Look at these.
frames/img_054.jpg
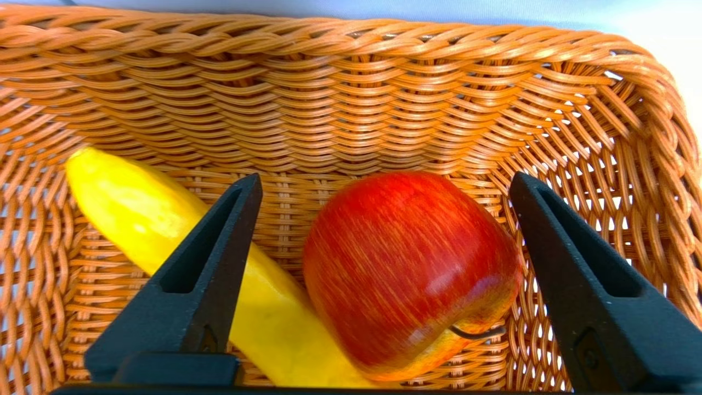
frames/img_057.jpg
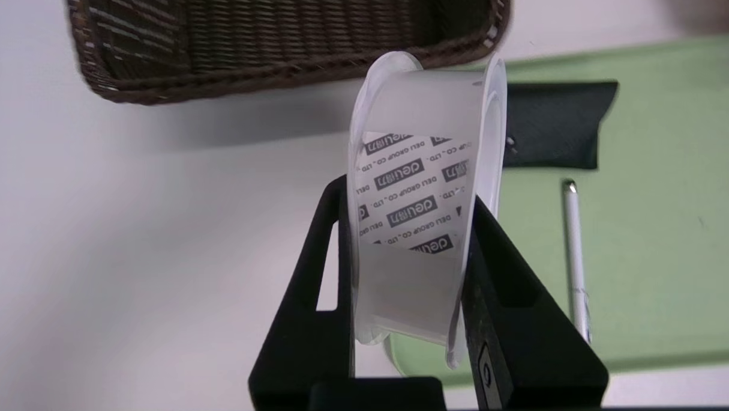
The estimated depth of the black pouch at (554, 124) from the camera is thirty centimetres.
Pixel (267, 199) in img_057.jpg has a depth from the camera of thirty-five centimetres.
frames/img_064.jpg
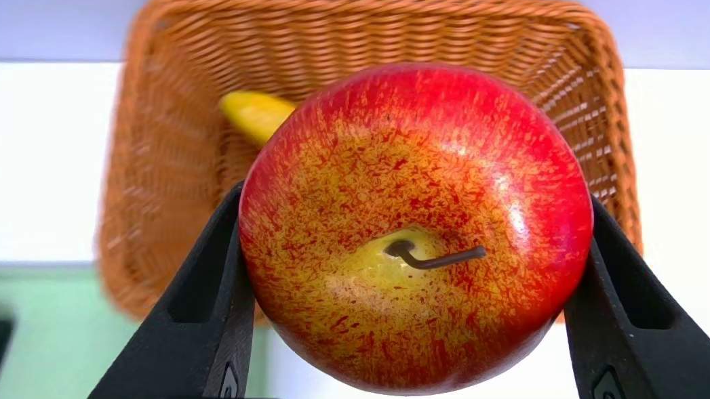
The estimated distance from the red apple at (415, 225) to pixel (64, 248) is thirty-three centimetres.
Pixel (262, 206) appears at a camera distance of nine centimetres.
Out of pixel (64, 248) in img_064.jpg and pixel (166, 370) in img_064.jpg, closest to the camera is pixel (166, 370) in img_064.jpg.
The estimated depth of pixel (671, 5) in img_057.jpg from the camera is thirty-four centimetres.
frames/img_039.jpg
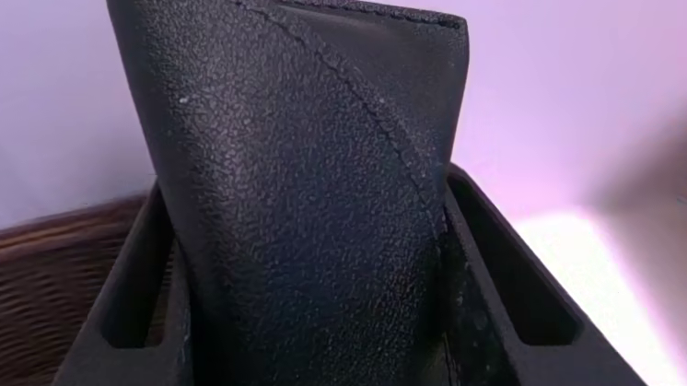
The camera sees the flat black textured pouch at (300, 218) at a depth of nine centimetres.
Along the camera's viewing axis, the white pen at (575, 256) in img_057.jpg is thirty-two centimetres out.
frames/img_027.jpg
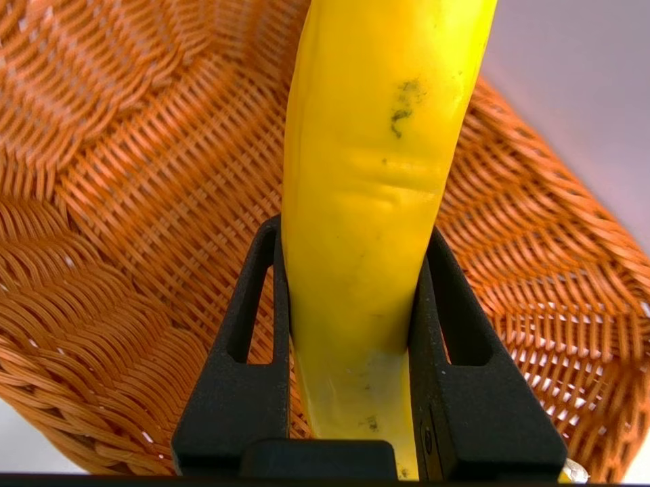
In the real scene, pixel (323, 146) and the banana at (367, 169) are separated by one centimetre, point to point.
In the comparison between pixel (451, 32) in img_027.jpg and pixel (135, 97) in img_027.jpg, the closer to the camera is pixel (451, 32) in img_027.jpg.
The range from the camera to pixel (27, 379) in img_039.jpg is thirty-one centimetres.
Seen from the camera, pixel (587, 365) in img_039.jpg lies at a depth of eight centimetres.
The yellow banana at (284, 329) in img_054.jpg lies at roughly fifteen centimetres from the camera.
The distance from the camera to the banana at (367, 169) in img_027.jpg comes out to eight centimetres.
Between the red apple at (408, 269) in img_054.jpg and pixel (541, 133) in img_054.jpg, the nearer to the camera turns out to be the red apple at (408, 269) in img_054.jpg.
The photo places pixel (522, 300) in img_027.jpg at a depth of twenty-three centimetres.
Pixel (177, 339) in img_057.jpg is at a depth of thirty-five centimetres.
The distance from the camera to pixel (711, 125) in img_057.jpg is thirty-two centimetres.
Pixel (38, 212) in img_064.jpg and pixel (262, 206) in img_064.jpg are thirty-two centimetres apart.
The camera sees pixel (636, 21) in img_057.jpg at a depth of thirty-four centimetres.
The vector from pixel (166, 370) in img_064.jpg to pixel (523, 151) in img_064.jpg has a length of seven centimetres.
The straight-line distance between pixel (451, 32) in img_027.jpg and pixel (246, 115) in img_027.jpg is seventeen centimetres.
